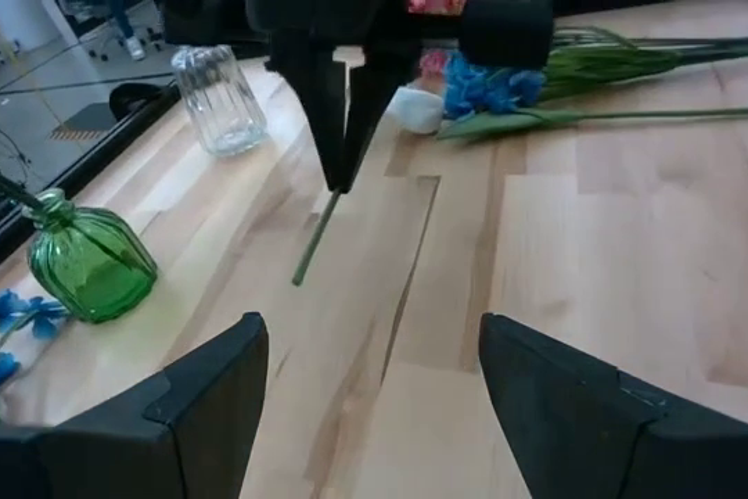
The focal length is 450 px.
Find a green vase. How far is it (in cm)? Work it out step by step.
Pixel: (92, 264)
Edges: (43, 209), (132, 308)
Size in the image = √((132 - 43)² + (308 - 209)²) = 133 px
Real size ≈ 8.1 cm
Distance = focal length · real size / size in the image = 450 · 8.1 / 133 = 27.4 cm
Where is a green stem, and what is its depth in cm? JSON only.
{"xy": [301, 265], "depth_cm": 29.1}
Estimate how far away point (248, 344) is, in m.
0.087
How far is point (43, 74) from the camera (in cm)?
432.7
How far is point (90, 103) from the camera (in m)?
3.409
